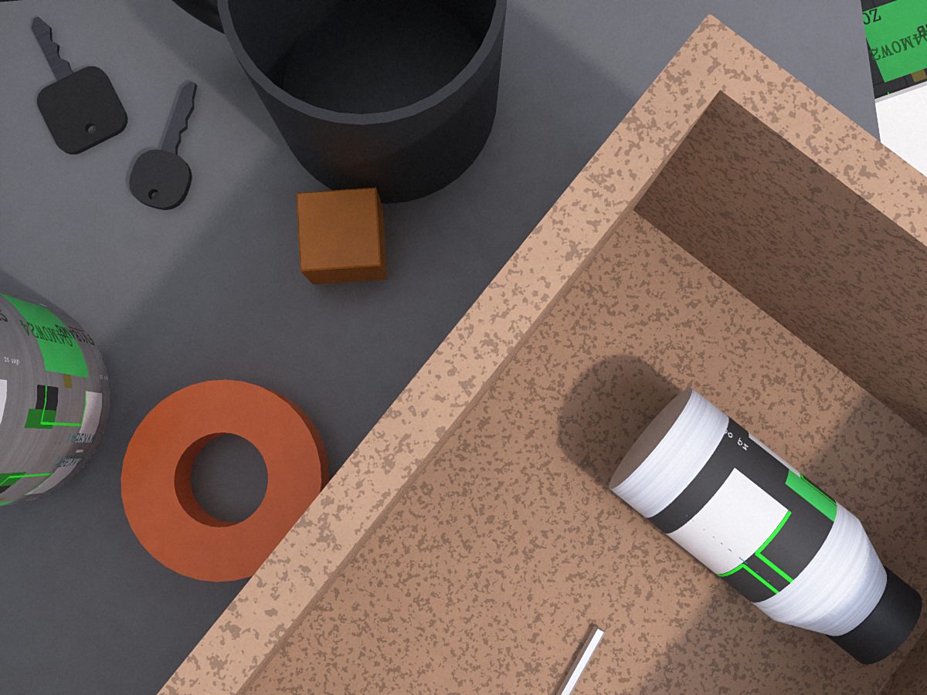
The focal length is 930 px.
Question: Work out how far the key at (x=166, y=161) is from the camera's viewpoint. I need it in m. No need to be exact. Reply in plain English.
Answer: That's 0.34 m.

Question: Guess how far the bottle at (x=765, y=529) is from the lens. I need it in m. No need to be exact. Reply in plain English.
Answer: Maybe 0.29 m.

Question: What's the straight distance from point (x=847, y=495) over to the bottle at (x=765, y=529)? I need it in m. No need to be exact. Reply in plain English.
Answer: Roughly 0.06 m in a straight line.

Question: How far is the key at (x=166, y=161) away from the block at (x=341, y=235)? I need it in m. No need to be exact. Reply in plain English.
Answer: Around 0.08 m.

Question: Work out how far the block at (x=341, y=235) is from the camera's viewpoint. I need it in m. No need to be exact. Reply in plain English.
Answer: Maybe 0.32 m.

Question: Please report the distance between the lens and point (x=694, y=141). I need it in m. No need to be exact. Reply in plain English.
Answer: The camera is 0.26 m from point (x=694, y=141).

Question: distance camera point (x=18, y=23)
I need it in m. No need to be exact. Reply in plain English.
Answer: 0.35 m, roughly.

